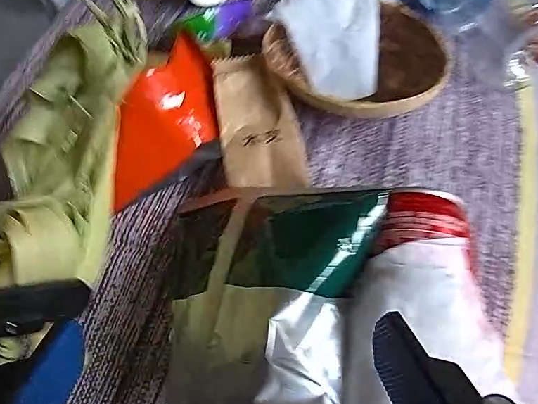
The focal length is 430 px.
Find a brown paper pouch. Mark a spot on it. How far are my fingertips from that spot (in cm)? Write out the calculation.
Where the fingertips would meet: at (231, 327), depth: about 12.9 cm
Brown paper pouch: at (259, 134), depth: about 21.4 cm
Forward = object depth - fingertip depth = 21.4 - 12.9 = 8.5 cm
Right of the fingertips: about 1.5 cm
Down from the fingertips: about -7.4 cm
Distance = sqrt(forward^2 + right^2 + down^2) = sqrt(8.5^2 + 1.5^2 + (-7.4)^2) = 11.4 cm
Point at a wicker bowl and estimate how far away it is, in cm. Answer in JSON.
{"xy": [416, 70], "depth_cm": 22.6}
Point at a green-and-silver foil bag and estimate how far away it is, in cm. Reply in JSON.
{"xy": [291, 303], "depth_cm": 13.7}
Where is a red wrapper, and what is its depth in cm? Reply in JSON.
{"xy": [163, 120], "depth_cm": 21.2}
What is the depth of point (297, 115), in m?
0.241
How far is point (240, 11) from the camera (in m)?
0.250
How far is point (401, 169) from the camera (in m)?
0.216
